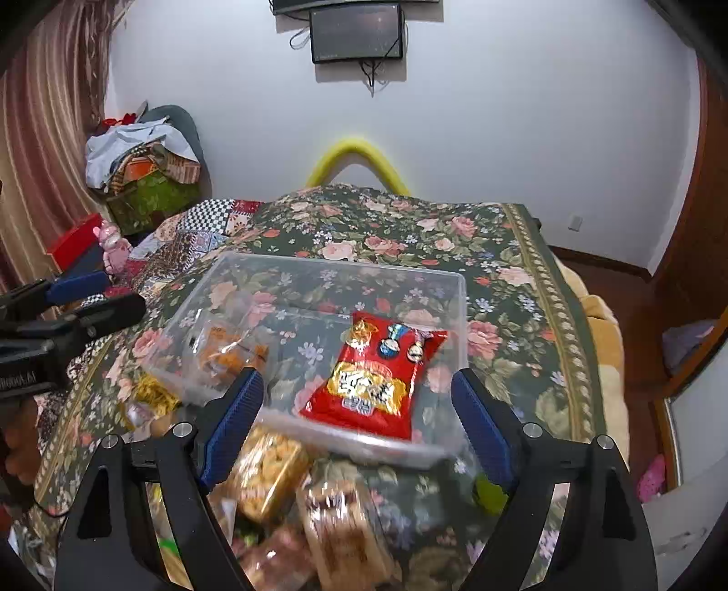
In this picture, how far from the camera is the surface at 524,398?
roughly 21.7 centimeters
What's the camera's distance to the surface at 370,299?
roughly 28.7 centimeters
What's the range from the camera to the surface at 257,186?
roughly 144.7 centimeters
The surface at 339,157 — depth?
roughly 126.7 centimeters
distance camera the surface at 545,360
roughly 24.1 centimeters
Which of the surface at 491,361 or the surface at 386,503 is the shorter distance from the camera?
the surface at 386,503
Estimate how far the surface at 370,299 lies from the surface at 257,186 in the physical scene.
roughly 145.2 centimeters
